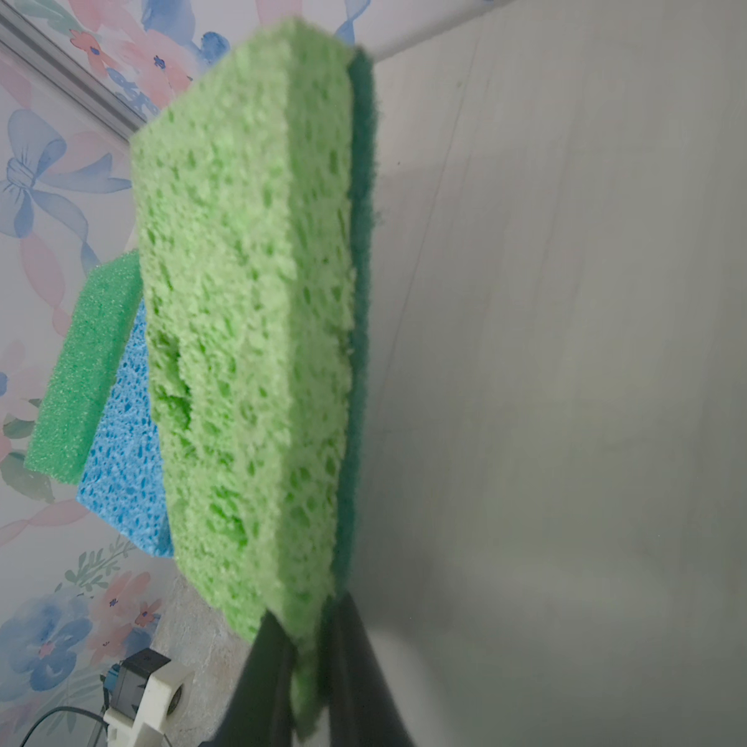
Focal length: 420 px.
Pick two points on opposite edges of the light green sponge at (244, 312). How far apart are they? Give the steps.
True span ≈ 11.0 cm
Endpoints: (244, 44), (244, 635)
Apparent span = 635 - 44 = 591 px
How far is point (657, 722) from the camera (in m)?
0.069
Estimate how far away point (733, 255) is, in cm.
8.0
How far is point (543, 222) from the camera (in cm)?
10.7
